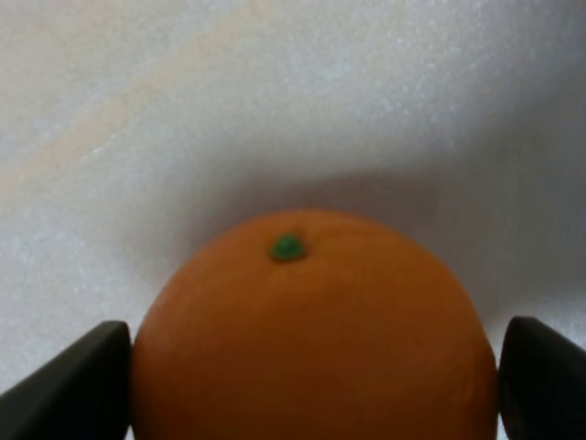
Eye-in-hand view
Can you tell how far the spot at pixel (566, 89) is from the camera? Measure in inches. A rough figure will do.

5 in.

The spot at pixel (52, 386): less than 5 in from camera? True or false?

True.

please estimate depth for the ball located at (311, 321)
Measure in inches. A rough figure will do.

3 in.

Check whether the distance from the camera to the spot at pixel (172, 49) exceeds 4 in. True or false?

True.

